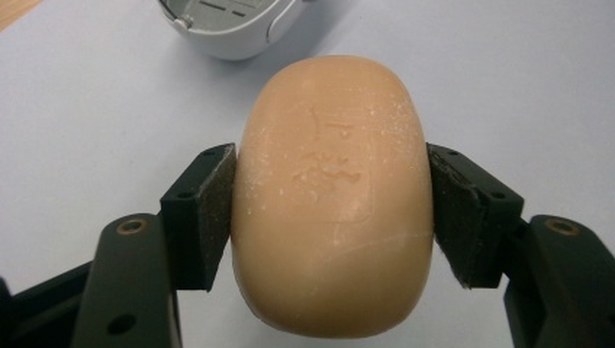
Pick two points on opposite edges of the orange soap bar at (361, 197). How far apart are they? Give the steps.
Actual span ≈ 5.5 cm
Edges: (234, 197), (431, 197)
Span in the image = 431 - 234 = 197 px
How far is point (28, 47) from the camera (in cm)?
23.4
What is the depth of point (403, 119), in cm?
9.1
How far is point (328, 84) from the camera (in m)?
0.10
